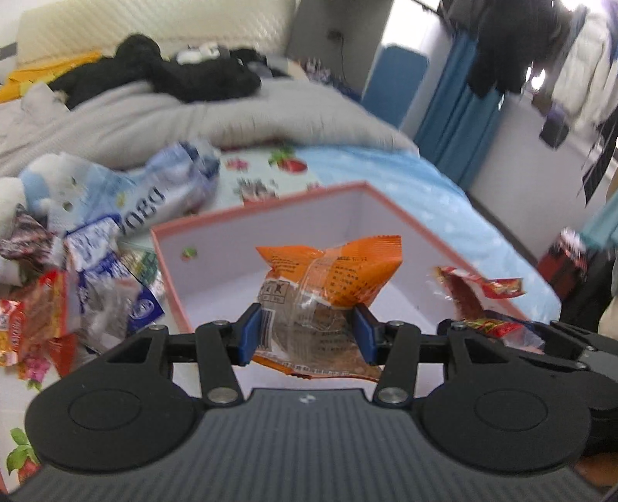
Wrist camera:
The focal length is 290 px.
Query: What depth does the camera see the grey duvet at (193,116) at?
(1) 0.31 m
(2) 0.57 m
Result: 2
Query: For the orange snack packet at (328,286) and the open pink-rimmed box at (270,207), whose distance to the camera is larger?
(1) the open pink-rimmed box
(2) the orange snack packet
Result: 1
Query: is the camera less than 0.3 m away from the spot at (165,131)
(1) Yes
(2) No
Result: 2
Query: Does the camera see the spot at (133,238) from a shorter distance than the spot at (226,163)?
(1) Yes
(2) No
Result: 1
Query: Which has the lower depth value, the spot at (320,140) or the spot at (501,199)?
(1) the spot at (501,199)
(2) the spot at (320,140)
Result: 2
Query: is the spot at (220,267) closer than 0.7 m to the camera
(1) No
(2) Yes
Result: 2
Query: Depth estimate for the spot at (275,313), please.
(1) 0.14 m
(2) 0.06 m
(3) 0.04 m
(4) 0.09 m
Result: 1
